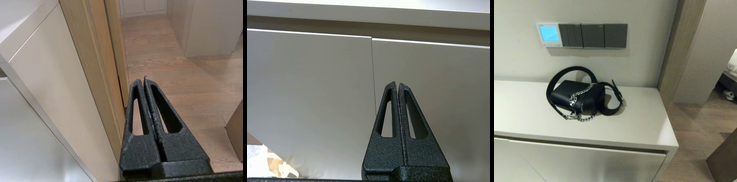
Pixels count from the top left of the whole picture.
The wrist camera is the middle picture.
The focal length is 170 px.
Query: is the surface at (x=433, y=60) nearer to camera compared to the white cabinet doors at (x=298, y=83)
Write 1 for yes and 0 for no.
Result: 1
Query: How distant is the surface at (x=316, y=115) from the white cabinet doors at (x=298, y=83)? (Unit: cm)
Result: approx. 11.4 centimetres
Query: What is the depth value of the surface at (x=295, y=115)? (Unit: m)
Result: approx. 0.480 metres
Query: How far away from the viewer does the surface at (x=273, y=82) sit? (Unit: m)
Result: approx. 0.389 metres
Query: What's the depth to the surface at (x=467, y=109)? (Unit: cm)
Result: approx. 32.7 centimetres
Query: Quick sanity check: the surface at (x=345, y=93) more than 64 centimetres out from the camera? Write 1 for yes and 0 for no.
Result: 0
